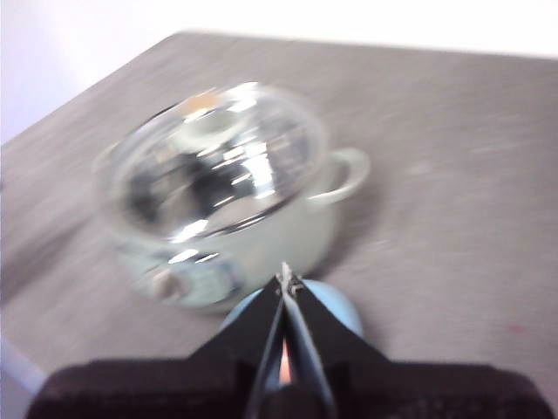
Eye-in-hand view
[INFO] depth at point x=513, y=280: 40.1 centimetres
[INFO] camera depth of point x=98, y=92: 86.4 centimetres
[INFO] point x=152, y=380 distance to camera: 5.4 centimetres
[INFO] point x=216, y=18 depth (from camera): 98.1 centimetres
[INFO] range to point x=327, y=159: 38.1 centimetres
